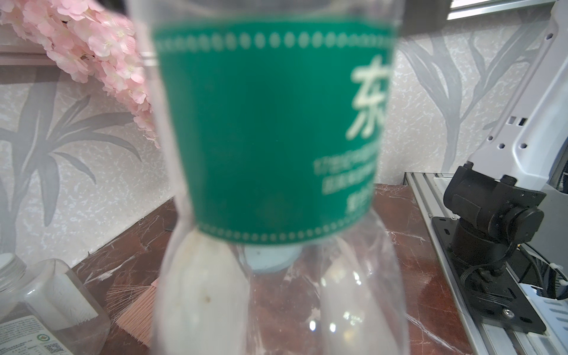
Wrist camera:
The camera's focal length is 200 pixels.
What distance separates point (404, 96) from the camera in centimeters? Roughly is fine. Roughly 54 cm from the viewpoint.
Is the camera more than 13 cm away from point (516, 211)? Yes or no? yes
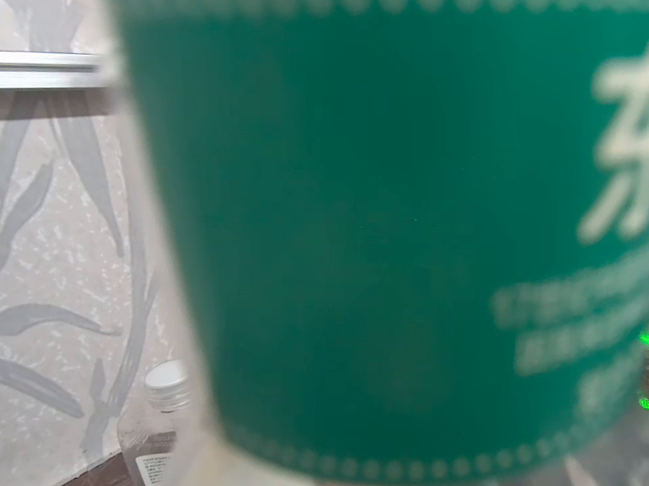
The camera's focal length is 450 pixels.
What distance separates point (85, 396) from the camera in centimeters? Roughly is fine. Roughly 59 cm from the viewpoint.
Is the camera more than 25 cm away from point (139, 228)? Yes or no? yes
